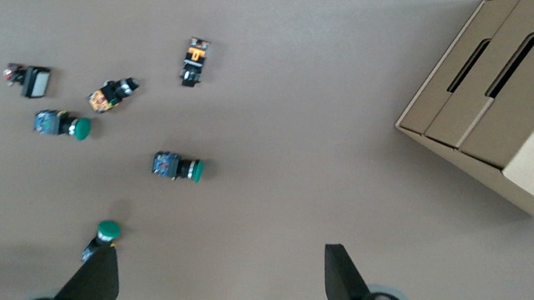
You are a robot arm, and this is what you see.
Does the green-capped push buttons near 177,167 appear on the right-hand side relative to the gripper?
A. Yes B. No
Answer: B
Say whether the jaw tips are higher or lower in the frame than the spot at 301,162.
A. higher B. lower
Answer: B
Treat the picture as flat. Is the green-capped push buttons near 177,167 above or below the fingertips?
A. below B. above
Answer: B
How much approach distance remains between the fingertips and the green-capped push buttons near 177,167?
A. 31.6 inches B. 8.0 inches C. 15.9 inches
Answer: C
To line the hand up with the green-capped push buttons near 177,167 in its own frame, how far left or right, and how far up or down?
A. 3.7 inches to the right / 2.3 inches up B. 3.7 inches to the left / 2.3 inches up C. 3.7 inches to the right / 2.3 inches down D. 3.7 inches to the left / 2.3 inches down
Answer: D
